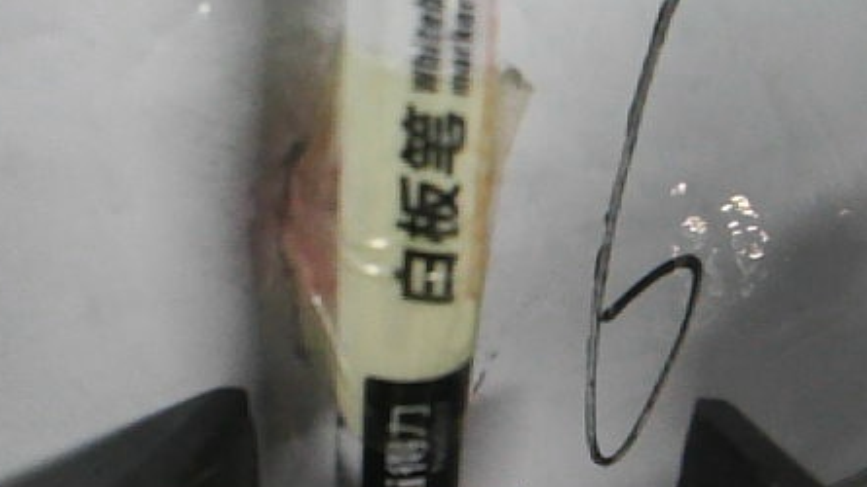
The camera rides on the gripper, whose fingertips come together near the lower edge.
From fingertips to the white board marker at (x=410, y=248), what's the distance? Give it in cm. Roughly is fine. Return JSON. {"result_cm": 3}
